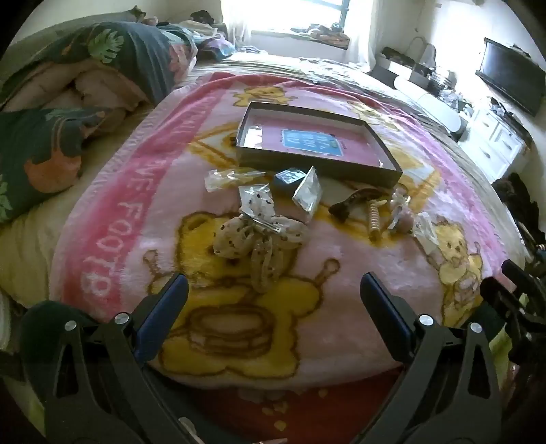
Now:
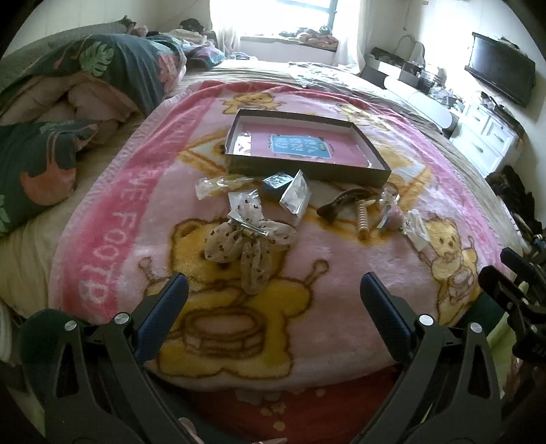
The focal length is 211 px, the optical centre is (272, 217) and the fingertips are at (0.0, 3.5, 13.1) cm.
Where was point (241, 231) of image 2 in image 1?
[252, 226]
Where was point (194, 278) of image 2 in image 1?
[201, 273]
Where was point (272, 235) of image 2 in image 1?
[284, 232]
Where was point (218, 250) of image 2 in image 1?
[228, 245]
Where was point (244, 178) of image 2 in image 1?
[256, 172]
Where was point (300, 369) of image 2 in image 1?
[306, 370]
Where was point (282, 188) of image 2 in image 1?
[294, 184]
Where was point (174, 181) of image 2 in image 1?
[182, 172]
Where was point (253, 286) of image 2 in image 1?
[263, 284]
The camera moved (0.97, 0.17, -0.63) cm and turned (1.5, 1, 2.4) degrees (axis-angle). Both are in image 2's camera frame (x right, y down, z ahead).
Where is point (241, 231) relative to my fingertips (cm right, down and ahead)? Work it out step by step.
Match in image 1: (252, 226)
Lens distortion: small
Corrected for the turn = (252, 226) rotated by (-1.5, -1, -2.4) degrees = (249, 232)
Disparity in x = 249 - 241 = 8 px, too small to triangulate
Estimated depth: about 21.7 cm
Right of the camera = (x - centre x) * depth / focal length = (241 - 272) * 21.7 / 211 = -3.2 cm
Down from the camera = (y - centre y) * depth / focal length = (231 - 217) * 21.7 / 211 = 1.4 cm
Offset = (right, down, depth) - fingertips = (-3.2, 1.4, 21.7) - (0.0, 3.5, 13.1) = (-3.2, -2.1, 8.6) cm
Would closing now pinch that exact spot? no
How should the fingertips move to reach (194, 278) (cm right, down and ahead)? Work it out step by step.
Match in image 1: (201, 273)
Lens distortion: small
Corrected for the turn = (201, 273) rotated by (-1.5, -1, -2.4) degrees = (199, 282)
Disparity in x = 199 - 194 = 5 px, too small to triangulate
Estimated depth: about 21.0 cm
Right of the camera: about -8.5 cm
Down from the camera: about 6.5 cm
Offset = (right, down, depth) - fingertips = (-8.5, 6.5, 21.0) - (0.0, 3.5, 13.1) = (-8.5, 3.0, 7.9) cm
Would closing now pinch that exact spot? no
